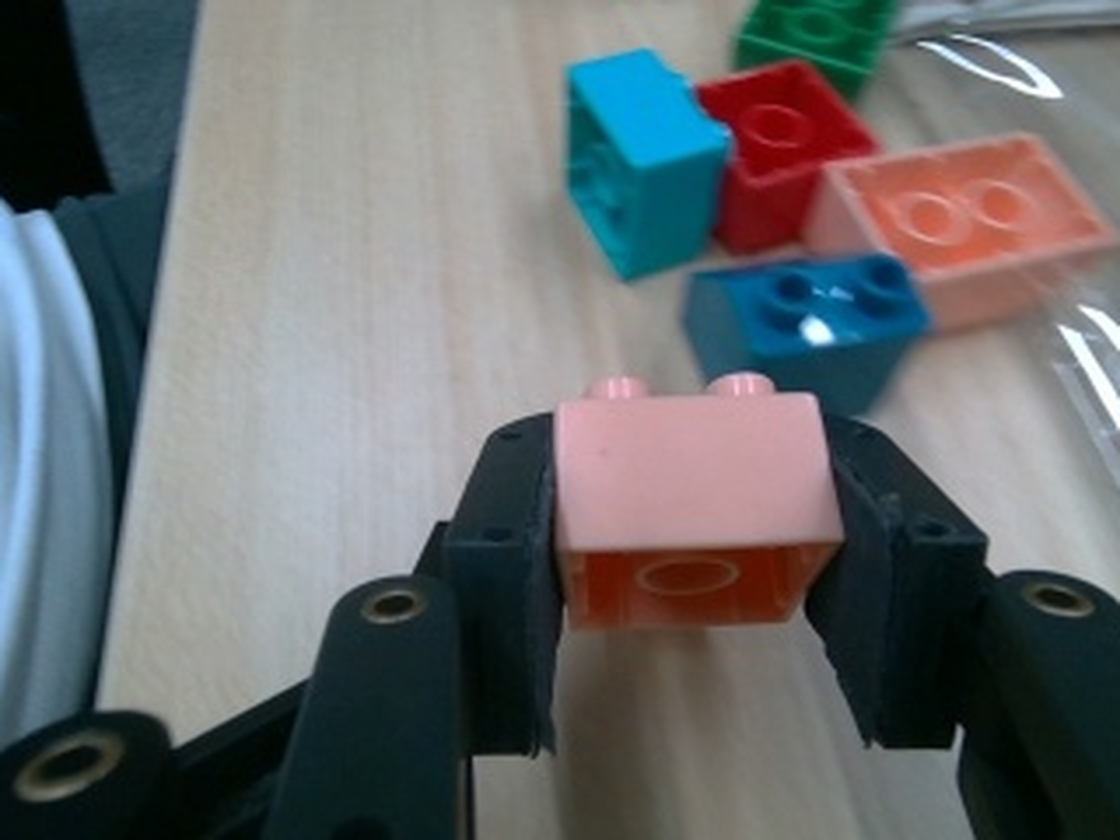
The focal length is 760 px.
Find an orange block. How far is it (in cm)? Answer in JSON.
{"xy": [698, 516], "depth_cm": 8.5}
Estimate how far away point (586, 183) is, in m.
0.160
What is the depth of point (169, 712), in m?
0.114
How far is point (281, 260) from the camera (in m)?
0.159
